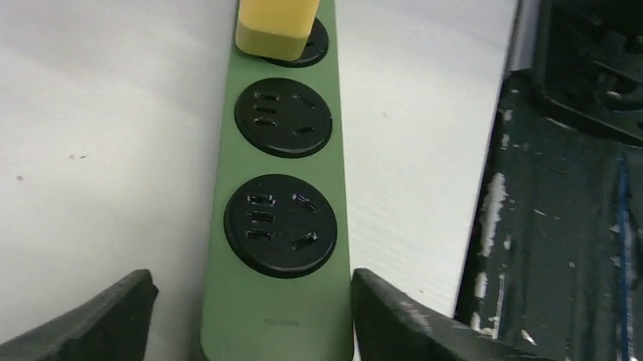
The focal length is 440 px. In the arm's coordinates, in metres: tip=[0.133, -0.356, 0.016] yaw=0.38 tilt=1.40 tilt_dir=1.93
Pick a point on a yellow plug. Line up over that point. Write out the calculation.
Yellow plug: at (279, 17)
Spot straight below the gripper: (251, 278)
Offset right in the picture ~ 0.005 m
Offset up in the picture ~ 0.083 m
Picture right, in the arm's axes = (cos(yaw), sin(yaw)) = (cos(0.38), sin(0.38)) = (0.929, 0.371)
Picture up, in the arm's axes = (-sin(yaw), cos(yaw)) = (-0.371, 0.929)
Move = offset right * picture right + offset up * picture up = 0.005 * (0.929, 0.371) + 0.083 * (-0.371, 0.929) = (-0.026, 0.079) m
Goal = tip + move = (0.133, -0.356) + (-0.026, 0.079) = (0.107, -0.277) m
Length of the move = sqrt((-0.026)**2 + 0.079**2) = 0.083 m
Lined up already (within 0.02 m)? 0.083 >= 0.02, so no
